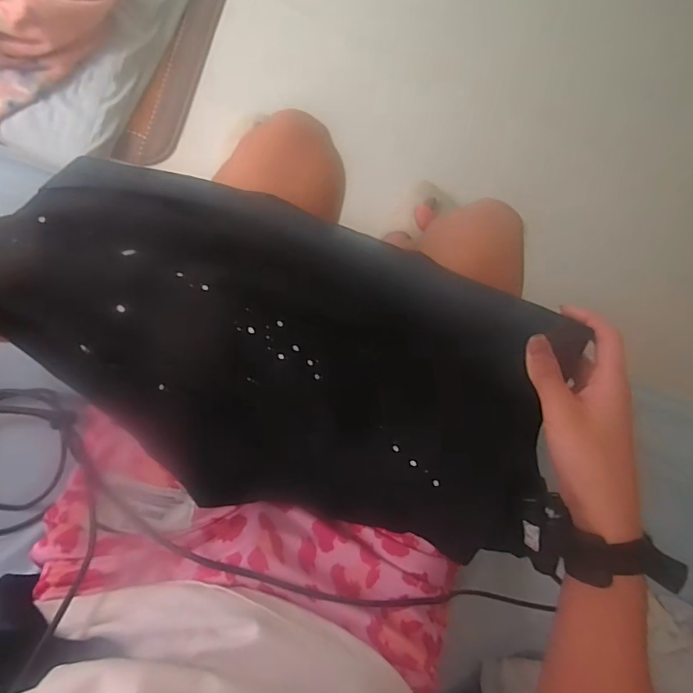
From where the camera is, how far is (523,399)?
0.363 m

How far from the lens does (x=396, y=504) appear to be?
14.26 inches

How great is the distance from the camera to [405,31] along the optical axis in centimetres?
90.8

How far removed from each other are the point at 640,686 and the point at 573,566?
72 mm

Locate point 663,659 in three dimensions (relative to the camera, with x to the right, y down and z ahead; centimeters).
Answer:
(37.8, 37.3, 59.6)

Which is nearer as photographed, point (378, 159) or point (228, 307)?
point (228, 307)

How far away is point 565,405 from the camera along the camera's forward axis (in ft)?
1.133

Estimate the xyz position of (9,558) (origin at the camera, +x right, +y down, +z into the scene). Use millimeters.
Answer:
(-330, 206, 446)

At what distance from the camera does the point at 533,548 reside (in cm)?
38.3

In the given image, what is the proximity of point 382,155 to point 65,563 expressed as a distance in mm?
909

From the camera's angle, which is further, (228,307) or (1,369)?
(1,369)

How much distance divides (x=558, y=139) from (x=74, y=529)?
1271 mm

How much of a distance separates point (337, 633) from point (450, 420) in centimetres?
18.6

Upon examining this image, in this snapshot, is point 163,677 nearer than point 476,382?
Yes

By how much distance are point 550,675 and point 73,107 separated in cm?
101.4

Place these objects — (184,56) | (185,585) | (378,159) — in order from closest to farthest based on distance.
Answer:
(185,585) → (184,56) → (378,159)

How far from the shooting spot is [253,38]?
889 mm

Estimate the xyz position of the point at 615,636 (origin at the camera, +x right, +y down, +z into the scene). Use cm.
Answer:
(17.4, 18.8, 32.1)

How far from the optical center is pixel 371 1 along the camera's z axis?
35.63 inches

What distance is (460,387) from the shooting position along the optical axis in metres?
0.364

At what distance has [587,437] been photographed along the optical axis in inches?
13.06

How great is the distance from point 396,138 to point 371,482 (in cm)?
82.2

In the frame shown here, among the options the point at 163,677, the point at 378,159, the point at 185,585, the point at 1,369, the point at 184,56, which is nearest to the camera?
the point at 163,677
